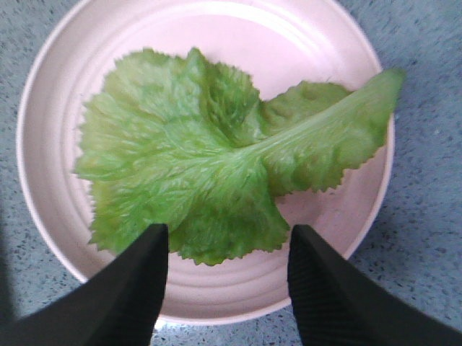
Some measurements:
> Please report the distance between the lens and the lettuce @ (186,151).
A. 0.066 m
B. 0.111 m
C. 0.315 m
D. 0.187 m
D
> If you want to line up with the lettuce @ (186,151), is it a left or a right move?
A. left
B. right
A
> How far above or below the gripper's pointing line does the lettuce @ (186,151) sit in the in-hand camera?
0.009 m up
